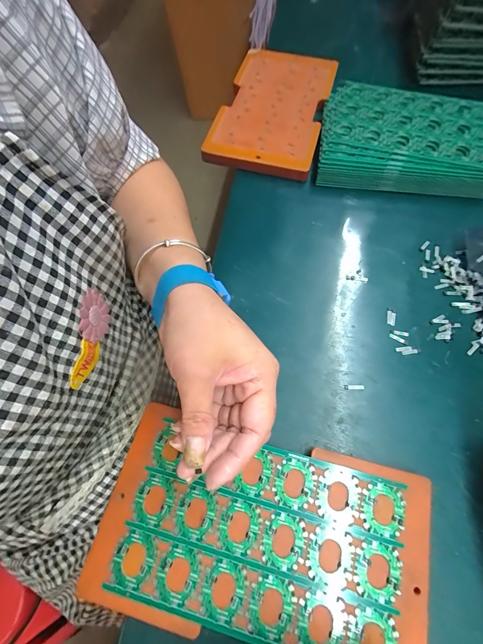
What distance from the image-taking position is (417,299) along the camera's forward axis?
0.297 metres

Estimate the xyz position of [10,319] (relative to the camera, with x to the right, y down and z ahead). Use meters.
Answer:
(-0.123, 0.000, 0.162)

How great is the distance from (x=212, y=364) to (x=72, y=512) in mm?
239

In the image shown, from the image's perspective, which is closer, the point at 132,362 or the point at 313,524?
the point at 313,524

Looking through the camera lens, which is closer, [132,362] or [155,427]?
[155,427]

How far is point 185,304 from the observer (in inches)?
7.76

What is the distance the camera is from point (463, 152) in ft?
1.102

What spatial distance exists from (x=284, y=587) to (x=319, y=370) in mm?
166

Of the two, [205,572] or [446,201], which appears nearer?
[205,572]

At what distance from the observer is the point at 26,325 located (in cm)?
16.8

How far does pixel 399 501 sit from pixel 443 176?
35.6 cm

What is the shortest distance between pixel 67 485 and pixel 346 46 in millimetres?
775

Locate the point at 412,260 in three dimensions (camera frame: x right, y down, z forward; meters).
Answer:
(0.190, -0.066, 0.317)

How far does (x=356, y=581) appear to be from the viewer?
191mm

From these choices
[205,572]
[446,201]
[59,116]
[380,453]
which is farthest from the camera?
[446,201]

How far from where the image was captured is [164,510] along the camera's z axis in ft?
0.720

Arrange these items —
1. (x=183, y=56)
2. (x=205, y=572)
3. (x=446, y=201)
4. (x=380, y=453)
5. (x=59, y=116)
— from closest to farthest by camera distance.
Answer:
1. (x=59, y=116)
2. (x=205, y=572)
3. (x=380, y=453)
4. (x=446, y=201)
5. (x=183, y=56)

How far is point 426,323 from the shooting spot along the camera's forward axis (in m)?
0.286

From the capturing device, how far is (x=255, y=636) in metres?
0.182

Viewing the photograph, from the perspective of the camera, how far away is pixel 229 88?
1.214 m

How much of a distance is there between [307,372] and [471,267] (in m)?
0.212

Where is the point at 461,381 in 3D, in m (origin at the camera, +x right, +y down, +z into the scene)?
(0.204, 0.056, 0.257)

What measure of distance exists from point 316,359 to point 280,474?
0.108 meters
